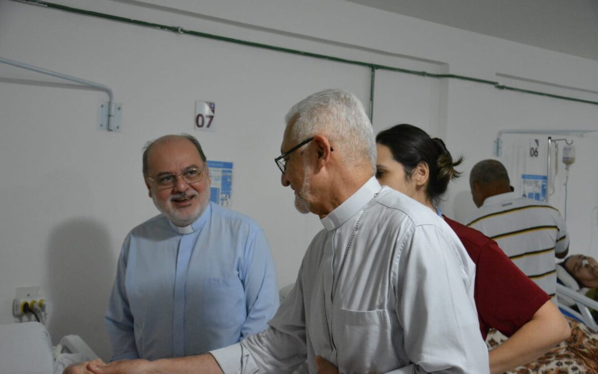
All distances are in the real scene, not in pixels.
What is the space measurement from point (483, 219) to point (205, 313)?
1.59 metres

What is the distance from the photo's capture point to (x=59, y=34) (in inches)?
92.6

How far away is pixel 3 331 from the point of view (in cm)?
161

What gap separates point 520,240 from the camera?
259 centimetres

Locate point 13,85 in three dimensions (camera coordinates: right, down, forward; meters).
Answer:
(-1.36, -0.49, 2.27)

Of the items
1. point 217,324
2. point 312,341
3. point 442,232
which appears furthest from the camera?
point 217,324

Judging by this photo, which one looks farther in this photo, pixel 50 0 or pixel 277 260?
pixel 277 260

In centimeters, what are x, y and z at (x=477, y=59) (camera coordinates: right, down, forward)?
(142, -102, 379)

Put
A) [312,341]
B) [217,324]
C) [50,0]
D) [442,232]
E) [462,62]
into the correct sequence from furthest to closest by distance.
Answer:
[462,62], [50,0], [217,324], [312,341], [442,232]

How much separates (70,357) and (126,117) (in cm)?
128

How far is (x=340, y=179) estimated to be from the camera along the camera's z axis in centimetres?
103

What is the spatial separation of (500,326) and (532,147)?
3.43 m

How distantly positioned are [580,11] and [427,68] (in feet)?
3.44

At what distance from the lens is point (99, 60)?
2451mm

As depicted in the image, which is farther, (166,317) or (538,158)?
(538,158)

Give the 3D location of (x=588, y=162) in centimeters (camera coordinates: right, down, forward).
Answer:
(282, -24, 463)

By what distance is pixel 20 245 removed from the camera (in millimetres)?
2303

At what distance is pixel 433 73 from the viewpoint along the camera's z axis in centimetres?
363

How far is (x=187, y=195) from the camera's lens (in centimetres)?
181

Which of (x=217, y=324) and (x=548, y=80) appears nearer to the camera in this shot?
(x=217, y=324)

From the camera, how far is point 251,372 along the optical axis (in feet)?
4.12

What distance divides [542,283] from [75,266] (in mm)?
2505

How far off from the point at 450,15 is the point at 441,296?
3006 millimetres
